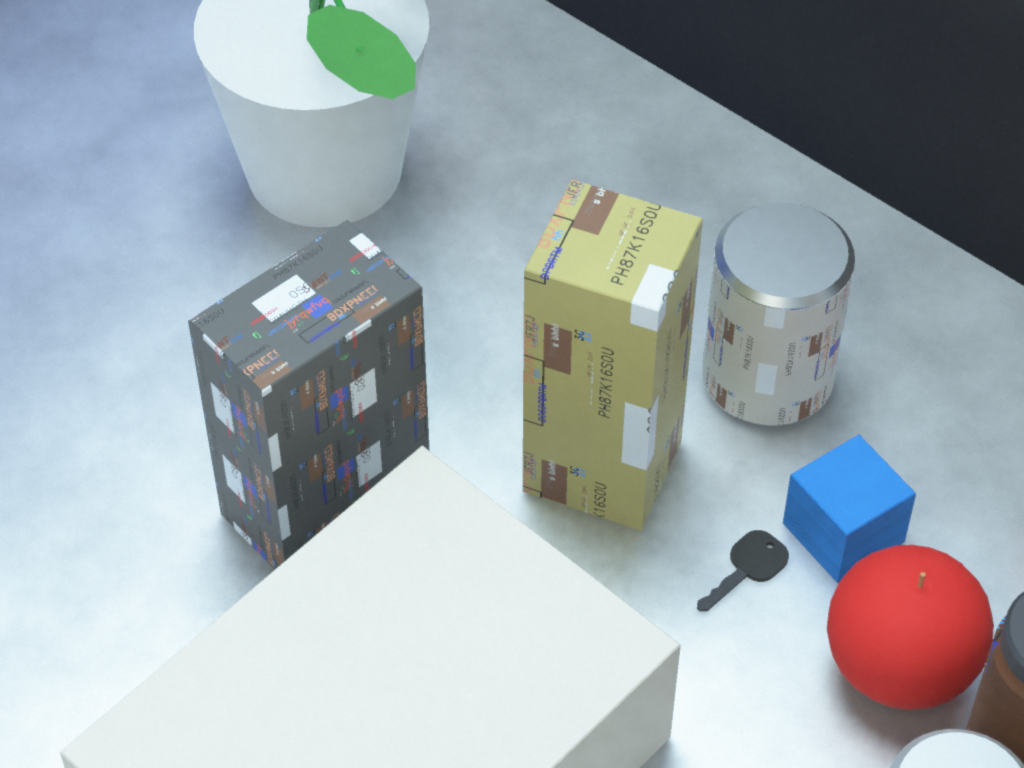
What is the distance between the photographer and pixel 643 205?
46.05 inches

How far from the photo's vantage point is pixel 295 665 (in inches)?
44.17

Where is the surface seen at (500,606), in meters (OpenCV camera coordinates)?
(-0.006, 0.107, 1.142)

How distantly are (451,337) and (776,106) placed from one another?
17.28 inches

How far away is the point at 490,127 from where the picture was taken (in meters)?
1.459

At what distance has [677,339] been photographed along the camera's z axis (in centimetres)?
120.1

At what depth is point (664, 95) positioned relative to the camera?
4.842 feet

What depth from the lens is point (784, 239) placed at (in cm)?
125.8

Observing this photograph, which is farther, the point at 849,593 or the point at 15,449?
the point at 15,449

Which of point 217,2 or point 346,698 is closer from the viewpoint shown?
point 346,698

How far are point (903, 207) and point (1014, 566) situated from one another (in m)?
0.462

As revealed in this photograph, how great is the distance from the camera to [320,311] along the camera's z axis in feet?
3.787

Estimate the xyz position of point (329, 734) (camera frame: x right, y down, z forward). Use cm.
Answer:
(-8.4, 16.2, 109.9)

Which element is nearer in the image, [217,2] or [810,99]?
[217,2]

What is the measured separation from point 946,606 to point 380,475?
0.989 ft

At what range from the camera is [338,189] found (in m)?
1.376

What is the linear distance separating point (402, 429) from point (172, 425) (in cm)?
15.5

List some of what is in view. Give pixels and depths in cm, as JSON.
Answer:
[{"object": "can", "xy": [776, 312], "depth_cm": 123.8}]
